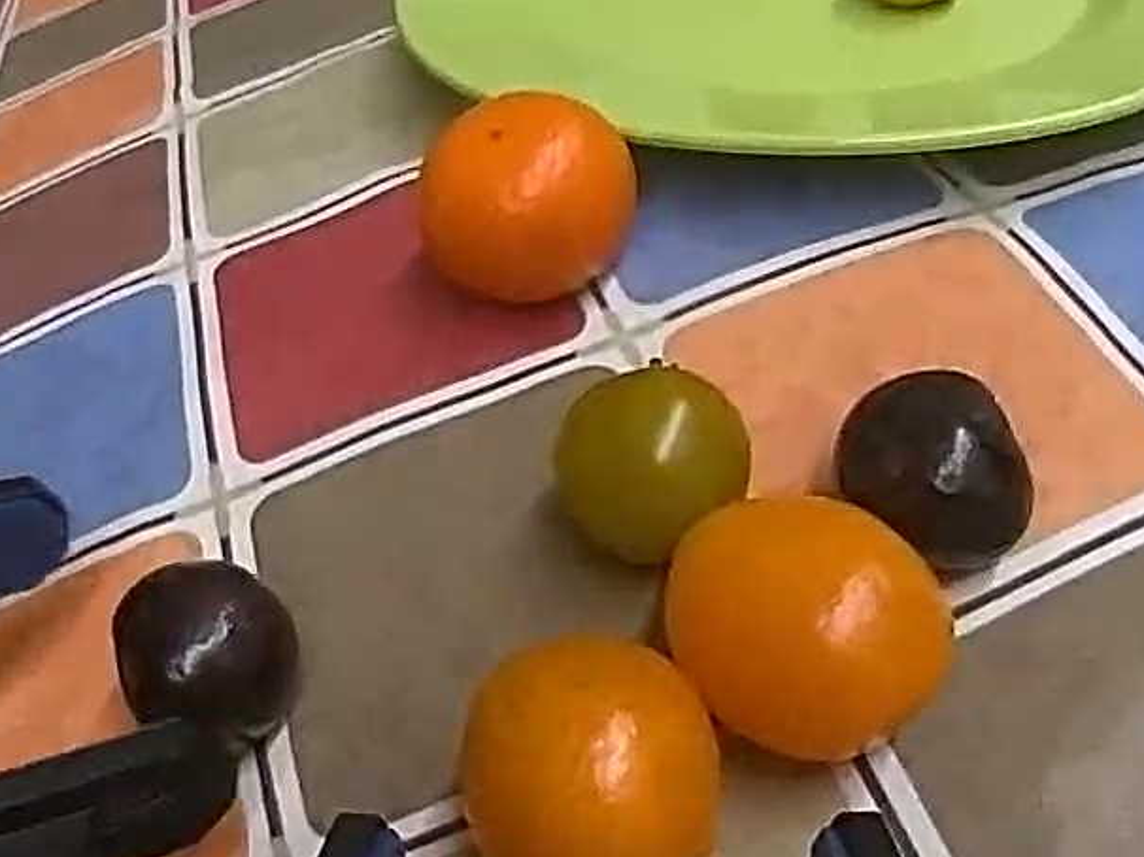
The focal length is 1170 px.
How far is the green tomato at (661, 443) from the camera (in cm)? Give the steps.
True size ≈ 2.8 cm
Endpoints: (571, 526), (721, 390)
Apparent size = sqrt((721 - 571)^2 + (526 - 390)^2) = 202 px
Distance from the camera = focal length * true size / apparent size = 1170 * 2.8 / 202 = 16.2 cm
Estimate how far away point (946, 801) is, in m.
0.14
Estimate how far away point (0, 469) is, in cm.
21.4
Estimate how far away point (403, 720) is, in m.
0.16
